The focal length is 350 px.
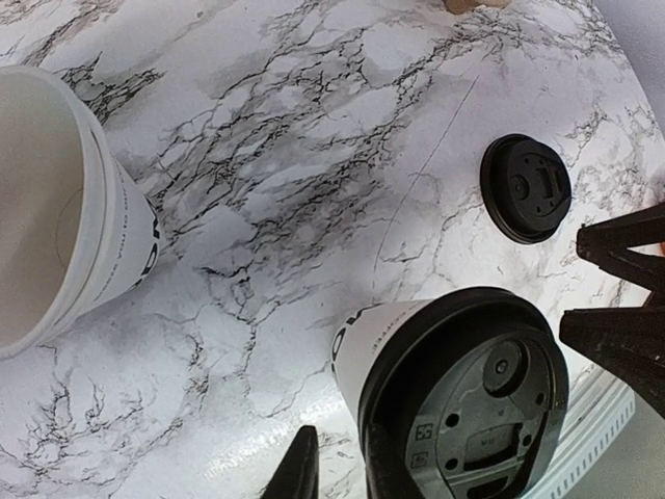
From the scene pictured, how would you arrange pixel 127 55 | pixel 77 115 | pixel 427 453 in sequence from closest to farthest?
1. pixel 77 115
2. pixel 427 453
3. pixel 127 55

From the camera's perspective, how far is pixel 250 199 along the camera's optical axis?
0.671 ft

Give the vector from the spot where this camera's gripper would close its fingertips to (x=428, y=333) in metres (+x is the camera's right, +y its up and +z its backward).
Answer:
(0.026, 0.030, -0.009)

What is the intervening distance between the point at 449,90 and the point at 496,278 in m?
0.147

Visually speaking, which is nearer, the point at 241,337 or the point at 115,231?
the point at 115,231

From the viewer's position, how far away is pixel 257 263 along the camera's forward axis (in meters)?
0.204

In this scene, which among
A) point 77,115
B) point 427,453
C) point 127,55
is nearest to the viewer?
point 77,115

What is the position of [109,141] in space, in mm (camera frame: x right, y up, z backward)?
(-146, 73, -184)

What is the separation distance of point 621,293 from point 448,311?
0.319 meters

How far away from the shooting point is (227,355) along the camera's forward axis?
7.76 inches

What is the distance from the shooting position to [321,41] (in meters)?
0.219

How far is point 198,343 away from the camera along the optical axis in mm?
193

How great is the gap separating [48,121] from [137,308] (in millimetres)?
142

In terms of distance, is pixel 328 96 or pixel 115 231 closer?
pixel 115 231

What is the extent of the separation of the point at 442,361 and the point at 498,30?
0.317m

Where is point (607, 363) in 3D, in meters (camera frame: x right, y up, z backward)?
(0.090, -0.036, -0.091)

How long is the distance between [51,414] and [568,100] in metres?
0.513

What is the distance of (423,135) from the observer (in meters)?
0.234

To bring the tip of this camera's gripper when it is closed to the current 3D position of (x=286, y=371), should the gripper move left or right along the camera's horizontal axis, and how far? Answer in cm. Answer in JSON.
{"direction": "left", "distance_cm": 3.3}

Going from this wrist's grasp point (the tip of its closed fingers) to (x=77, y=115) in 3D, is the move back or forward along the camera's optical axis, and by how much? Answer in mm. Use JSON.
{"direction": "back", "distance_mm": 23}

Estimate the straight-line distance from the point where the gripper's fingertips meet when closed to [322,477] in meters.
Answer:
0.149

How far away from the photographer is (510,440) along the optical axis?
10.2 centimetres

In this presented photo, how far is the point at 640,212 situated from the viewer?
0.305ft

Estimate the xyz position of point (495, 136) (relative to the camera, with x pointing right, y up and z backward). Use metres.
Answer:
(0.124, 0.095, -0.249)

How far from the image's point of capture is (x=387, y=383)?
10.0 centimetres

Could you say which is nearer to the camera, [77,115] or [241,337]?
[77,115]

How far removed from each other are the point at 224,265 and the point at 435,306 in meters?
0.134
